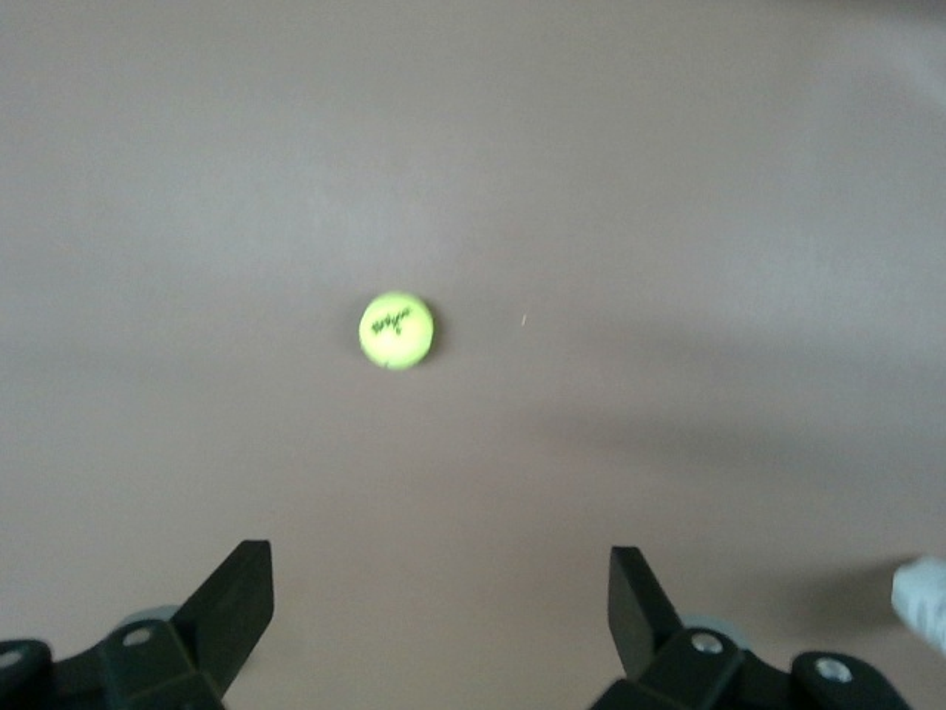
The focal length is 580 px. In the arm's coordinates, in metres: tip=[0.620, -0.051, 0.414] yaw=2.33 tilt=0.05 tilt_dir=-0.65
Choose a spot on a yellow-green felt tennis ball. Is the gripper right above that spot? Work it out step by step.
Yellow-green felt tennis ball: at (395, 332)
Spot straight below the gripper: (488, 382)
Offset right in the image ≈ -0.081 m
Offset up in the image ≈ 0.055 m
Image right, in the arm's axes = (cos(yaw), sin(yaw)) = (cos(2.33), sin(2.33)) = (-0.688, 0.725)
Image up, in the arm's axes = (-sin(yaw), cos(yaw)) = (-0.725, -0.688)
Move = offset right · image right + offset up · image up = -0.081 · (-0.688, 0.725) + 0.055 · (-0.725, -0.688) = (0.016, -0.097) m
Goal = tip + move = (0.620, -0.051) + (0.016, -0.097) = (0.636, -0.148) m
Length of the move = √(0.016² + (-0.097)²) = 0.098 m
Lined up (within 0.02 m)? 0.098 ≥ 0.02, so no
